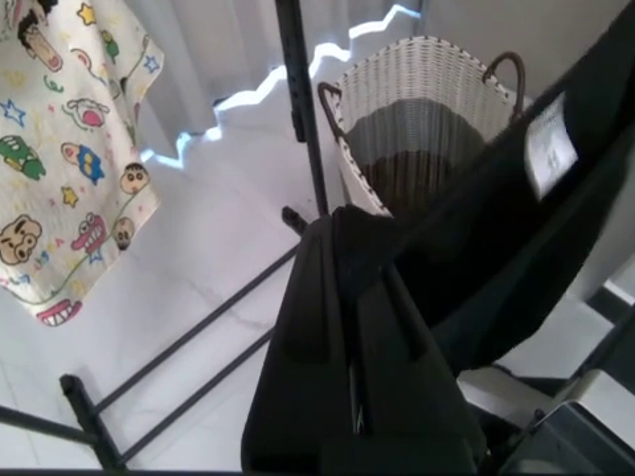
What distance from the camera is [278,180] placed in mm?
1314

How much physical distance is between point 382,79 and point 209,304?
69.5 centimetres

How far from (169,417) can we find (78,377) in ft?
0.897

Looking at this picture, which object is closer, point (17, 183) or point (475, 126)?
point (17, 183)

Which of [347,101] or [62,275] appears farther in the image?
[347,101]

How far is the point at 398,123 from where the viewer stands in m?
1.096

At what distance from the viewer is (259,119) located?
1467 mm

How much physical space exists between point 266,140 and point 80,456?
1005mm

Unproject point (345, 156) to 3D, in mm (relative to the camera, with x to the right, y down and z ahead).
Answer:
(50, -146, 782)

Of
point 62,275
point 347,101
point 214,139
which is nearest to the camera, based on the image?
point 62,275

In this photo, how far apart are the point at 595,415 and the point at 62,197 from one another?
60.4 cm

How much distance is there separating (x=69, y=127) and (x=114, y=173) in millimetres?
80

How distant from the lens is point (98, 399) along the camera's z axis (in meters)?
0.999

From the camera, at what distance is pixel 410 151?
1.156 metres

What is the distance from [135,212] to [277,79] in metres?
1.129

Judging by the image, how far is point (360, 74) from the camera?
0.935m

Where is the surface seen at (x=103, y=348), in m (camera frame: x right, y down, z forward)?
(-0.543, 0.281, 1.070)

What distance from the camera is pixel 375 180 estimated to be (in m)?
1.182

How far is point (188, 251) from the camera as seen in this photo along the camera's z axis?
1208mm

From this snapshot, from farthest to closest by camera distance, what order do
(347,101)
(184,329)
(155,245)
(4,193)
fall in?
(155,245)
(184,329)
(347,101)
(4,193)

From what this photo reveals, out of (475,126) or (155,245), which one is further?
(155,245)

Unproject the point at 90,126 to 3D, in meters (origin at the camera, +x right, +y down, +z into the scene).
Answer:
(-0.276, -0.136, 0.513)

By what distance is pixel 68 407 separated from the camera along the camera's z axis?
0.994 meters
